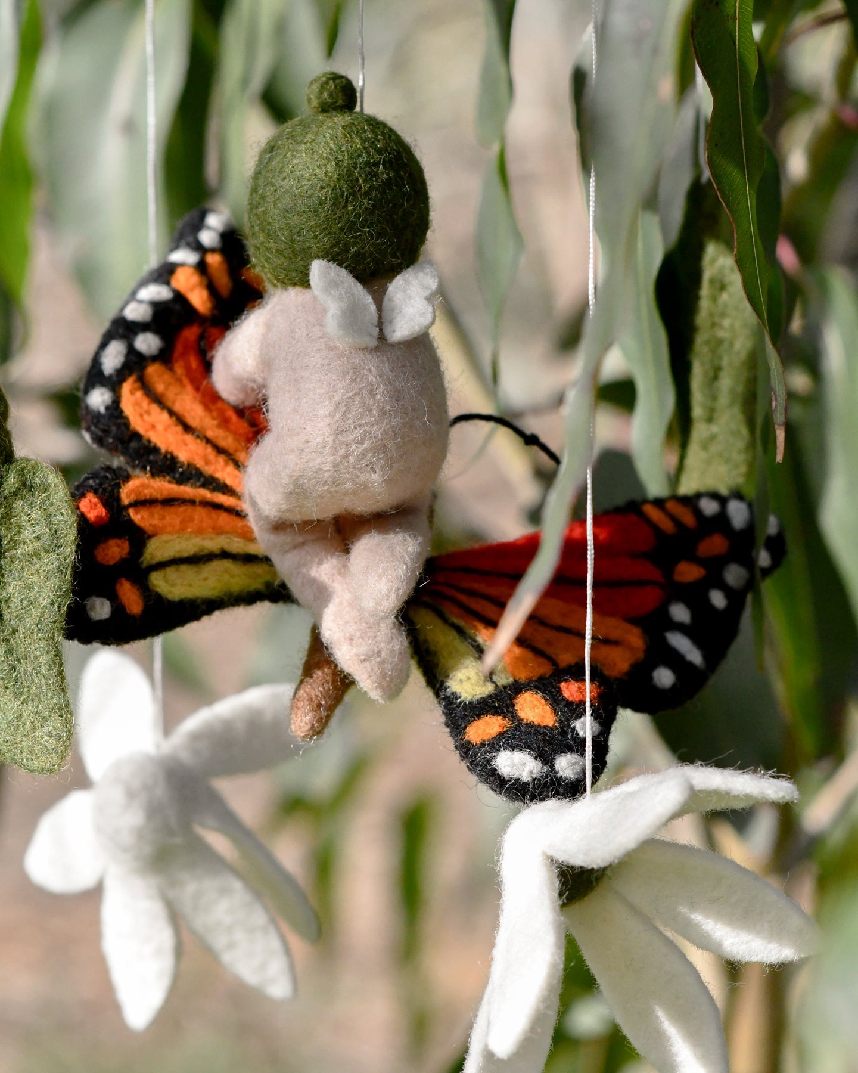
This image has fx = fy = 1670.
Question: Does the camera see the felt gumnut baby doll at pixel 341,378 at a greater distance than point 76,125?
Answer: no

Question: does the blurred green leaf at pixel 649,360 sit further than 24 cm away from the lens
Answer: yes

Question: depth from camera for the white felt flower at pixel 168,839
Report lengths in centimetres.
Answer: about 32.0 cm

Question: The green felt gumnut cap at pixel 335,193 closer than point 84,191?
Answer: yes

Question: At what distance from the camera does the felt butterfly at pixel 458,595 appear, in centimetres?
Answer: about 28.5 cm

